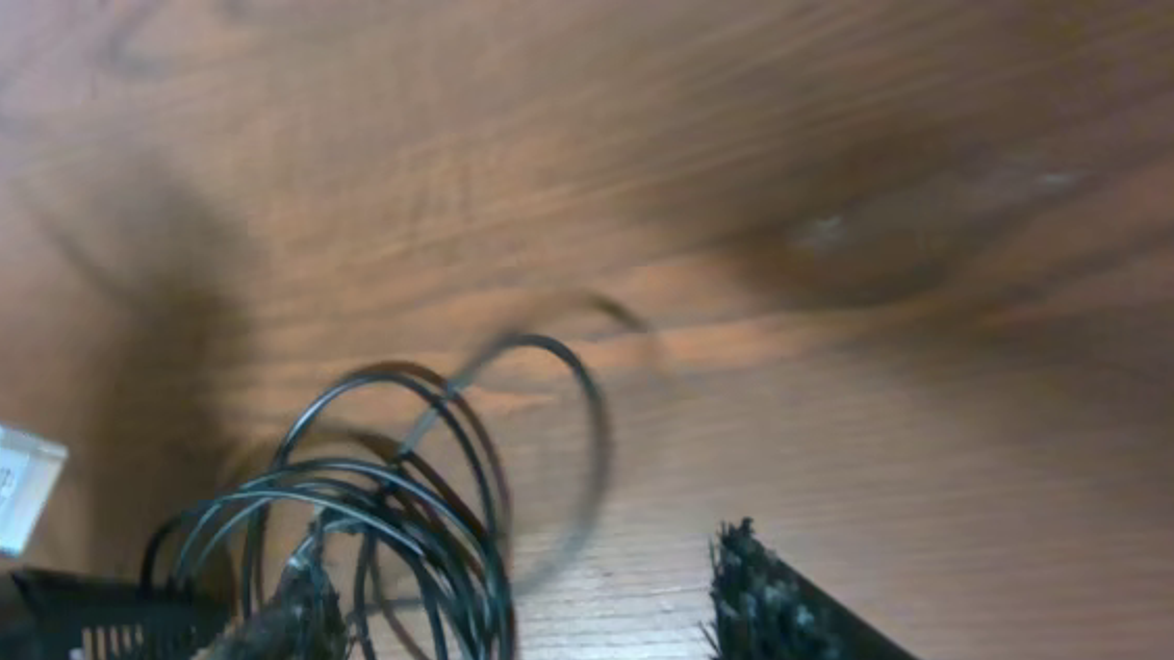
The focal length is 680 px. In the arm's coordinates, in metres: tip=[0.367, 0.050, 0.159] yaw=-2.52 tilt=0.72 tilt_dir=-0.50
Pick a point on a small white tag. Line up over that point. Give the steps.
Small white tag: pixel (21, 461)
Going straight down, the gripper lands at: (668, 556)
Gap right in the image ≈ -0.207 m
Gap up in the image ≈ 0.030 m
Image right, in the arm's axes = (cos(yaw), sin(yaw)) = (cos(-2.52), sin(-2.52)) = (-0.813, -0.582)
Image up, in the arm's axes = (-sin(yaw), cos(yaw)) = (0.582, -0.813)
Move = gap right × image right + gap up × image up = -0.207 × (-0.813, -0.582) + 0.030 × (0.582, -0.813) = (0.186, 0.096) m
New position = tip + move = (0.367, 0.050) + (0.186, 0.096) = (0.553, 0.146) m
Distance to move = √(0.186² + 0.096²) = 0.209 m
Lined up already (within 0.02 m)? 0.209 ≥ 0.02, so no
